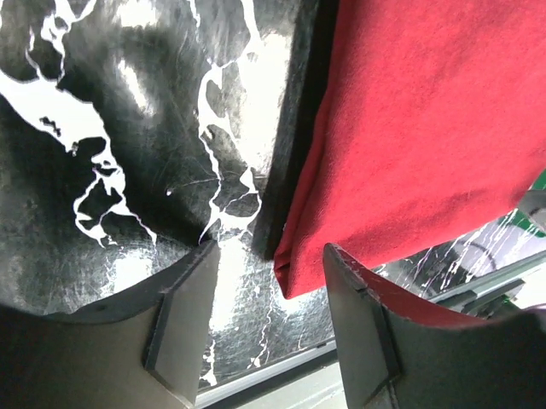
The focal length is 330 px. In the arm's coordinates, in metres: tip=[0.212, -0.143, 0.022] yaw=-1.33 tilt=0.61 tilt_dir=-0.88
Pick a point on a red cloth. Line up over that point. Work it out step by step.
Red cloth: pixel (429, 141)
Spot straight below the gripper: (253, 231)
Gap right in the picture ≈ 0.099 m
Gap up in the picture ≈ 0.031 m
Picture right, in the arm's axes = (cos(yaw), sin(yaw)) = (cos(-1.33), sin(-1.33)) = (0.238, -0.971)
Picture up, in the arm's axes = (-sin(yaw), cos(yaw)) = (0.971, 0.238)
Move = gap right · picture right + gap up · picture up = 0.099 · (0.238, -0.971) + 0.031 · (0.971, 0.238) = (0.054, -0.089) m
Goal = tip + move = (0.212, -0.143) + (0.054, -0.089) = (0.266, -0.232) m
Length of the move = √(0.054² + (-0.089)²) = 0.104 m
Already lined up (within 0.02 m)? 0.104 ≥ 0.02, so no
